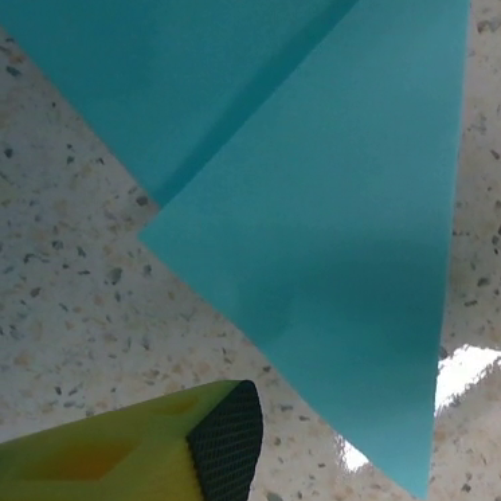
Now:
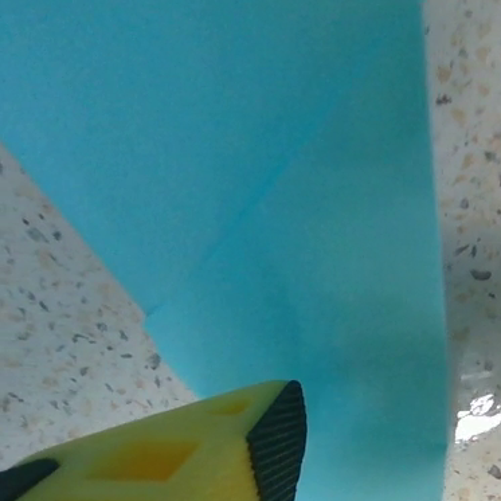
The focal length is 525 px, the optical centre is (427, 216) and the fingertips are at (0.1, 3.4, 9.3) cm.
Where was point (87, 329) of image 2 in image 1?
[41, 248]
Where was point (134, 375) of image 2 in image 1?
[93, 292]
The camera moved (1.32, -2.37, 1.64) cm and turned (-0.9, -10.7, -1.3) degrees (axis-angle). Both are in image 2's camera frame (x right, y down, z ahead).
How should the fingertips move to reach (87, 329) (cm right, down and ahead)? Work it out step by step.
Match in image 1: (41, 248)
Lens distortion: small
Corrected for the turn = (41, 248) rotated by (0.9, 10.7, 1.3) degrees = (175, 230)
Parallax in y = 230 - 329 = -99 px
Pixels from centre = 230 - 216 = 14 px
Depth = (focal length * move down - pixels from centre * move ahead) / parallax = (525 * (-2.37) - 14 * 1.64) / (-99) = (-1244.25 - 22.96) / (-99) = -1267.21 / (-99) = 12.8 cm
Right of the camera = (x - centre x) * depth / focal length = (87 - 427) * 12.8 / 525 = -8.3 cm
Down from the camera = (y - centre y) * depth / focal length = (329 - 216) * 12.8 / 525 = 2.8 cm
Offset = (right, down, depth) - fingertips = (-8.3, 2.8, 12.8) - (0.1, 3.4, 9.3) = (-8.4, -0.6, 3.5) cm
Between the fingers? no
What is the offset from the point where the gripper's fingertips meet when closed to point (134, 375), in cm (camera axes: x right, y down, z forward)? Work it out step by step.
Match in image 1: (93, 292)
Lens distortion: small
Corrected for the turn = (93, 292) rotated by (0.9, 10.7, 1.3) degrees = (217, 271)
Parallax in y = 271 - 375 = -104 px
Pixels from centre = 271 - 216 = 55 px
Depth = (focal length * move down - pixels from centre * move ahead) / parallax = (525 * (-2.37) - 55 * 1.64) / (-104) = (-1244.25 - 90.2) / (-104) = -1334.45 / (-104) = 12.8 cm
Right of the camera = (x - centre x) * depth / focal length = (134 - 427) * 12.8 / 525 = -7.1 cm
Down from the camera = (y - centre y) * depth / focal length = (375 - 216) * 12.8 / 525 = 3.9 cm
Offset = (right, down, depth) - fingertips = (-7.1, 3.9, 12.8) - (0.1, 3.4, 9.3) = (-7.2, 0.5, 3.5) cm
Between the fingers? no
